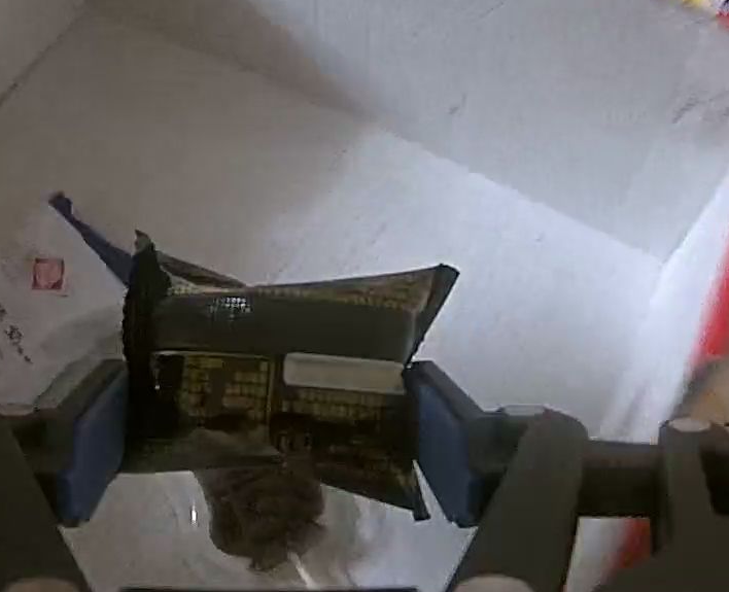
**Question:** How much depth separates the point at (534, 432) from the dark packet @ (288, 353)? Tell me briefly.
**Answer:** by 3.6 centimeters

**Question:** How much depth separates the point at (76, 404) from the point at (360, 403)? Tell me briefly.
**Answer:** by 2.8 centimeters

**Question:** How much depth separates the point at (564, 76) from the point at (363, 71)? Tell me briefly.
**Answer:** by 4.6 centimeters

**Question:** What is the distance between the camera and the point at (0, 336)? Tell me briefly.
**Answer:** Looks like 23.0 centimeters.

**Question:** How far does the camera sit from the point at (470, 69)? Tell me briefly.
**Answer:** Approximately 24.2 centimeters.

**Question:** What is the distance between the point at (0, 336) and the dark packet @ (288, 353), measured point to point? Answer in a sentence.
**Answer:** It comes to 14.5 centimeters.

